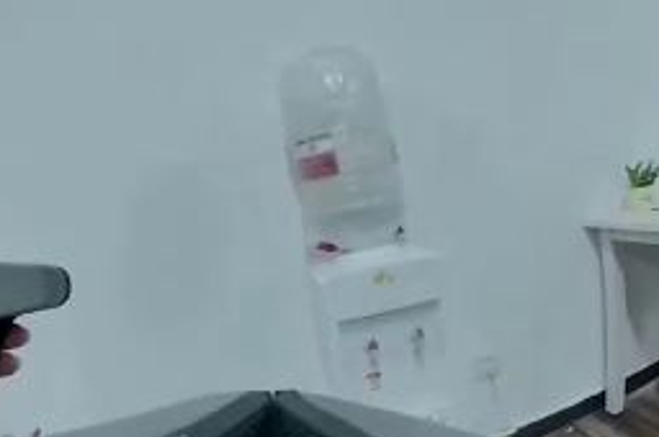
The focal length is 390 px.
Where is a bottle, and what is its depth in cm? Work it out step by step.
Location: (341, 145)
Edge pixels: (288, 159), (392, 139)
Apparent size = √((392 − 288)² + (159 − 139)²) = 106 px
Physical size ≈ 26.0 cm
Depth = focal length × physical size ÷ apparent size = 390 × 26.0 ÷ 106 = 95.7 cm
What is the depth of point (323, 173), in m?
0.91
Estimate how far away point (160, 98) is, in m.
1.12
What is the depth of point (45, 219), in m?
1.09
